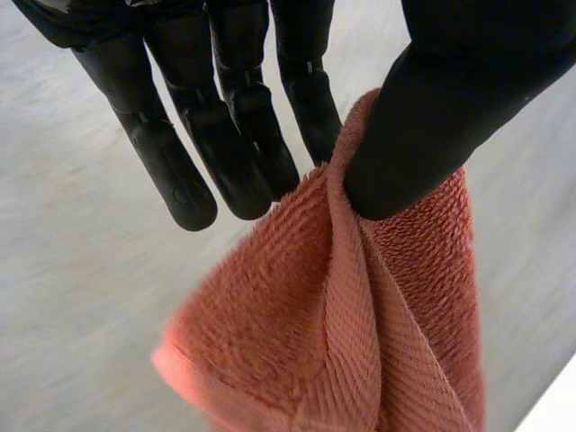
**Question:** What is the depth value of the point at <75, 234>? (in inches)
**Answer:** Close to 21.7 in.

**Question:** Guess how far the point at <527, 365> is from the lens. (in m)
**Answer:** Close to 0.539 m.

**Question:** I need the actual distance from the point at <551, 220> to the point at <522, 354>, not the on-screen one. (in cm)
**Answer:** Approximately 24.5 cm.

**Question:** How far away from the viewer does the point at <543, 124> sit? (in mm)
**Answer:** I'd say 686 mm.

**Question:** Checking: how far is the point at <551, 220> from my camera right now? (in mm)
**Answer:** The camera is 621 mm from the point at <551, 220>.

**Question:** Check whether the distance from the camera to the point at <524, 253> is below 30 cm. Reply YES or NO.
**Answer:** NO

